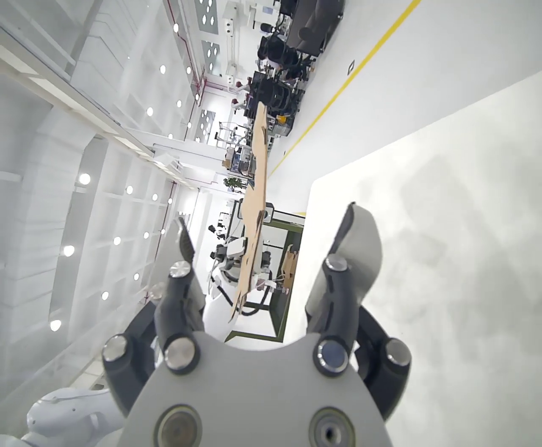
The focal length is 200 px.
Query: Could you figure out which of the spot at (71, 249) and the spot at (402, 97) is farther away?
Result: the spot at (71, 249)
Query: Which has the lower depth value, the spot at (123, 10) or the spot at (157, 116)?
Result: the spot at (123, 10)
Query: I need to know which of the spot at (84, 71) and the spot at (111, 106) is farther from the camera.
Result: the spot at (111, 106)
